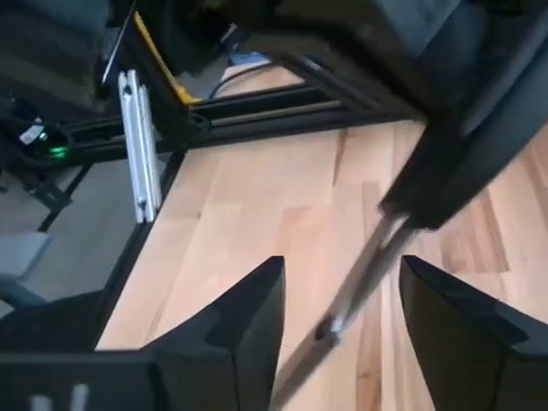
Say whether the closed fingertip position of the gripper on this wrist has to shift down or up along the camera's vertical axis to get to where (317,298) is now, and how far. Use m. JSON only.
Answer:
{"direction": "down", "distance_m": 0.048}

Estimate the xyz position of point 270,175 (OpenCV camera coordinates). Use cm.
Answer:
(-0.3, -3.0, 36.7)

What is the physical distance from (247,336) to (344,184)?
27.5cm

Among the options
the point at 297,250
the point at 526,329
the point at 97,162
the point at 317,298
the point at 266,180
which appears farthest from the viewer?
the point at 97,162

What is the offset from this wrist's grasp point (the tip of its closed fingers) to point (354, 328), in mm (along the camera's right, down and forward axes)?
(32, 63, 135)

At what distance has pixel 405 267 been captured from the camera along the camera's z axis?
0.315 feet

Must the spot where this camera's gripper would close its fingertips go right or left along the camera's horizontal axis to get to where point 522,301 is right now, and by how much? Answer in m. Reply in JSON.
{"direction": "right", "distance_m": 0.133}

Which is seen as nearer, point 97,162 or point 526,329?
point 526,329

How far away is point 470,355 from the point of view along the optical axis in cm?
6.4

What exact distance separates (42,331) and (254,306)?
336 millimetres

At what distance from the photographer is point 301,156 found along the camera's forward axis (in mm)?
369

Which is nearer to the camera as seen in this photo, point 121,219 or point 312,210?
point 312,210

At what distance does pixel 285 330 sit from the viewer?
0.847 ft

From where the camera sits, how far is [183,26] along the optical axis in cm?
14.2

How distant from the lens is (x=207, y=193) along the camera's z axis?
0.381 m

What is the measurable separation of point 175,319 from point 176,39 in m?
0.216

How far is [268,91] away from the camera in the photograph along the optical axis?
0.415 m

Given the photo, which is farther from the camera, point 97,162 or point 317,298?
point 97,162

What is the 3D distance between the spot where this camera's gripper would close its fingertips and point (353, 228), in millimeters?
191

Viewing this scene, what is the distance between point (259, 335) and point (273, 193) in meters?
0.279

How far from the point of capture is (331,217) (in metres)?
0.308

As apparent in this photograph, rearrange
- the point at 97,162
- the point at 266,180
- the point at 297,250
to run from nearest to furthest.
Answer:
the point at 297,250 → the point at 266,180 → the point at 97,162

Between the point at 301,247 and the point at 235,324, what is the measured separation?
235 millimetres

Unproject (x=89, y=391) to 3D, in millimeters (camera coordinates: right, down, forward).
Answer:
(-18, 18, 37)

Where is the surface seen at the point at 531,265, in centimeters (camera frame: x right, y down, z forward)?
(17.0, 4.0, 22.6)

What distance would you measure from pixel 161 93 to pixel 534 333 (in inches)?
16.00

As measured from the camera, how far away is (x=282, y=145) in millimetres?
390
